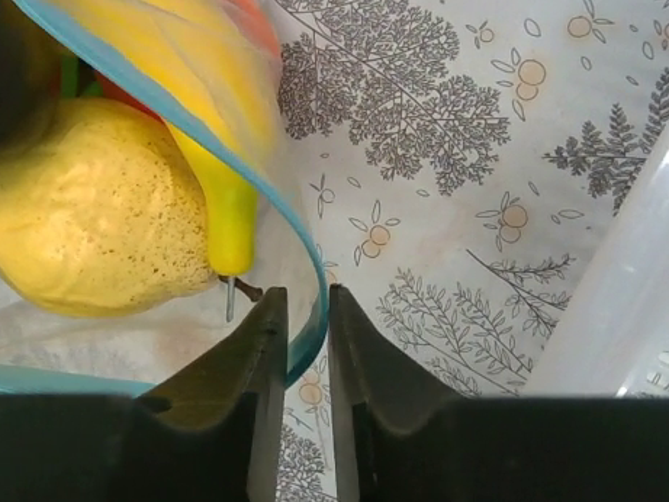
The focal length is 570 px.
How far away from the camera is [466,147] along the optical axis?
248mm

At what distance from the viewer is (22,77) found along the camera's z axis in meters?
0.141

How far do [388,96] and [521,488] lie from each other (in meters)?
0.240

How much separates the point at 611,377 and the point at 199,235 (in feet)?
0.563

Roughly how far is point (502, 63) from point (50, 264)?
7.47 inches

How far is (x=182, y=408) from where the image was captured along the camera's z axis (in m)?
0.073

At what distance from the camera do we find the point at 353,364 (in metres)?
0.093

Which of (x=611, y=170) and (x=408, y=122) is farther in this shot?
(x=408, y=122)

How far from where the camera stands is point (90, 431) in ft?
0.106

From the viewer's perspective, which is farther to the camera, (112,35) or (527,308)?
(527,308)

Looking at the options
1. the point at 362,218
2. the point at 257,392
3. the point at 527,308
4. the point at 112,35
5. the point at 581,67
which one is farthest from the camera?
the point at 362,218

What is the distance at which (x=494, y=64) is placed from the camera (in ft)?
0.782

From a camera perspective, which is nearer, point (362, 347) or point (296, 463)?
point (362, 347)

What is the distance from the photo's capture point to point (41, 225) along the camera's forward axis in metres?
0.169

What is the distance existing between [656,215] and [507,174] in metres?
0.113

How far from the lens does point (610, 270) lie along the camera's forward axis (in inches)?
5.47

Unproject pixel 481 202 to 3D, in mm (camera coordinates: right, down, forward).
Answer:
(64, -21, 250)

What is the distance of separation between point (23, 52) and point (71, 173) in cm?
3.8

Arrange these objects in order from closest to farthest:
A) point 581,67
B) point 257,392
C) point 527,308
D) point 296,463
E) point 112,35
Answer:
point 257,392 → point 112,35 → point 581,67 → point 527,308 → point 296,463

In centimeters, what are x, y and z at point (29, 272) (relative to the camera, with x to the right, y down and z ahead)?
(-9.5, 0.7, 17.4)

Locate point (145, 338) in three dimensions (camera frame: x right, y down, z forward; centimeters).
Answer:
(-11.0, 5.1, 33.0)

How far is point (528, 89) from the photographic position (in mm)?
235

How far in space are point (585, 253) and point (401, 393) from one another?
7.27 inches
